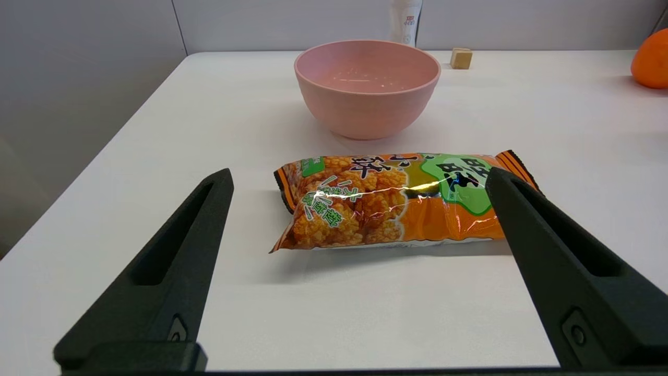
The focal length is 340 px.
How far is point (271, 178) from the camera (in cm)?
32.0
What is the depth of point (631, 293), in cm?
6.9
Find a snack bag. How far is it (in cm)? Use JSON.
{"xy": [393, 199], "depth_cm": 23.3}
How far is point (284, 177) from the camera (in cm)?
28.6
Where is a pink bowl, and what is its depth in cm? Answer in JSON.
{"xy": [367, 80], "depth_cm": 41.5}
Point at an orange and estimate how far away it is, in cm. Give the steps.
Position in the image: (650, 60)
Edges: (649, 36), (649, 87)
Apparent span = 87 - 36 = 51 px
Physical span ≈ 6.7 cm
Distance = focal length * physical span / apparent span = 340 * 6.7 / 51 = 44.7 cm
